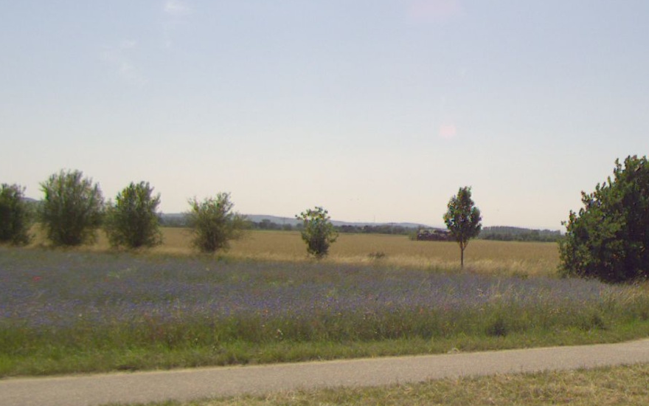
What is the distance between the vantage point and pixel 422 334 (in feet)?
41.4

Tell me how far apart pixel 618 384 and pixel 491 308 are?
5.69 meters

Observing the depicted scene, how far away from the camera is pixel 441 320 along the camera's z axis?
13367mm

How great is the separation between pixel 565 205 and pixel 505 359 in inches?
1170

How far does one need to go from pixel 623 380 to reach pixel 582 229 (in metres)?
31.4

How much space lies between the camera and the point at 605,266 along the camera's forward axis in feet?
116

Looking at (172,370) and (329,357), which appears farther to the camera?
(329,357)

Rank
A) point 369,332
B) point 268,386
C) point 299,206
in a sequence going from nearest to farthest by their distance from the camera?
point 268,386 → point 369,332 → point 299,206

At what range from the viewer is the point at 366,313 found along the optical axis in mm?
13095

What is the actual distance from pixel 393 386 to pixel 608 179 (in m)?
31.8

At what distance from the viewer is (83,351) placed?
34.3 ft

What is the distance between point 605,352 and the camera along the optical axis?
10800 mm

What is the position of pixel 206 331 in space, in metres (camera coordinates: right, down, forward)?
(-1.79, 1.94, 11.80)

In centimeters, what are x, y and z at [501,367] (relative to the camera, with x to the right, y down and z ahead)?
(220, 198, 880)

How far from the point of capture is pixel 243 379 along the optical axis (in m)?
8.91

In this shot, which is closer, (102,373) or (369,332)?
(102,373)

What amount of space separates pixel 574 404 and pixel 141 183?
50661mm

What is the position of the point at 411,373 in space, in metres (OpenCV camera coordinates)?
(1.12, 2.10, 9.18)

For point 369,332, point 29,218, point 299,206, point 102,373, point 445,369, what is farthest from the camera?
point 29,218

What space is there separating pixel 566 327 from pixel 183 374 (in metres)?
7.87

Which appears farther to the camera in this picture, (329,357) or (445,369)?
(329,357)

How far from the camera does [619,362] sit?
9.27 meters

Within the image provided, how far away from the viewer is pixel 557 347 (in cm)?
1159
